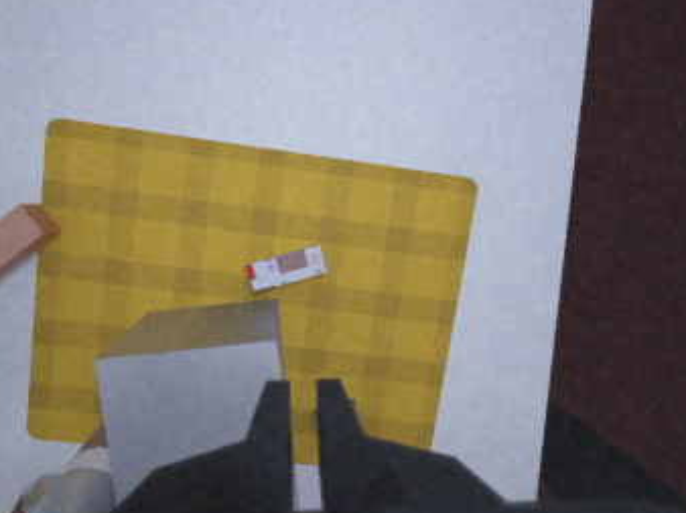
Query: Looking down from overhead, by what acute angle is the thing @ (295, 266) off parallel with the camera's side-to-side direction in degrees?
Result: 15°.
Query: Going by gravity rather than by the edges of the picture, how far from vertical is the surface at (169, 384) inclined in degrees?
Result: 90°.
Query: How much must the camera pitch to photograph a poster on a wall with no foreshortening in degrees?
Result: 79°.
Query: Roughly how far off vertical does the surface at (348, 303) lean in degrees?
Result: 90°.
